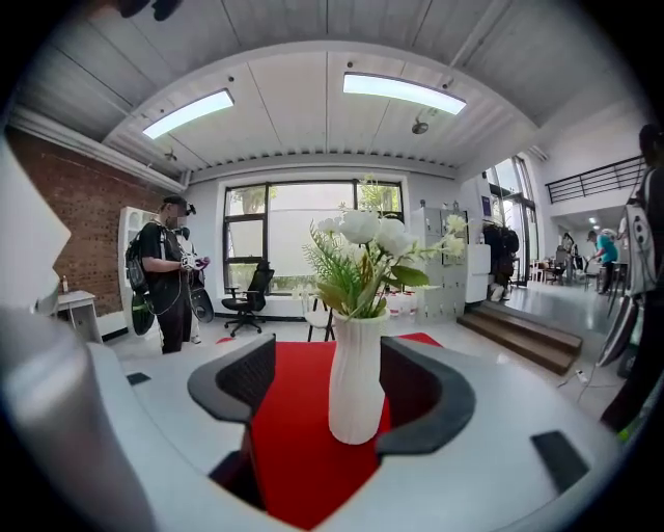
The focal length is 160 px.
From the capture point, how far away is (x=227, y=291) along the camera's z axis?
113.04 inches

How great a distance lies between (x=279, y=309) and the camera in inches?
103.97

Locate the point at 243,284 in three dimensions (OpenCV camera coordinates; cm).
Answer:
(-174.8, 45.1, 298.5)

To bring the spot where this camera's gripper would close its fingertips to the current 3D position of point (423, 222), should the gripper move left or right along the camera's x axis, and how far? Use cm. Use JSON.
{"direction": "right", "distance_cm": 146.6}

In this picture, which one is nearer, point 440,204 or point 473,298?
point 473,298

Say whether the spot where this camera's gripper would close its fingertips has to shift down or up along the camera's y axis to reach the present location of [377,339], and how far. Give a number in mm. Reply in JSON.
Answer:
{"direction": "down", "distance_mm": 34}

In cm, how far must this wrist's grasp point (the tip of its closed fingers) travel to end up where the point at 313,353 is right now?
44.1

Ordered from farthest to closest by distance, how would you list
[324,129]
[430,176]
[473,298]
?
[430,176] > [473,298] > [324,129]

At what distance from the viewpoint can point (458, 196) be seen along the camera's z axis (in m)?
2.556

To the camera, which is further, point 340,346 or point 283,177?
point 283,177

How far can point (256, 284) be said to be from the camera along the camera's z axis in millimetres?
2553

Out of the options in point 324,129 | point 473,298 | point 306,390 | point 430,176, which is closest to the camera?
point 306,390

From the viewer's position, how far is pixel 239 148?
2.045 m

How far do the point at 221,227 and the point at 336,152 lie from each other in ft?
8.565

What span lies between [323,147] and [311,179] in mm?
680

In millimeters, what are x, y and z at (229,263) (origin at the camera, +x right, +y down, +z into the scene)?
(-2035, 24, 2938)

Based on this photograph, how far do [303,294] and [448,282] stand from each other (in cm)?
247.8

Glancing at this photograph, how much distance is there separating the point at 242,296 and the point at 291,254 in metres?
1.208

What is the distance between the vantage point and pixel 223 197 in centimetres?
276.2

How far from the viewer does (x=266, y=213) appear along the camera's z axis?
284.6 cm

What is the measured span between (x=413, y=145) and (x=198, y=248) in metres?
4.314

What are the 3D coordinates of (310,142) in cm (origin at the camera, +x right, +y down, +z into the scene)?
(-28.0, -189.0, 213.4)

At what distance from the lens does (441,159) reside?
88.99 inches

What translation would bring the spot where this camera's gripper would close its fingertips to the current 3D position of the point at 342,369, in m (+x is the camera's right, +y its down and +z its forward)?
(0.025, 0.078, 0.064)

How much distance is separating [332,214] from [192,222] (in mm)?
2870

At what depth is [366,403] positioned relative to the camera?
155 mm

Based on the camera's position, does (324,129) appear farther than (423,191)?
No
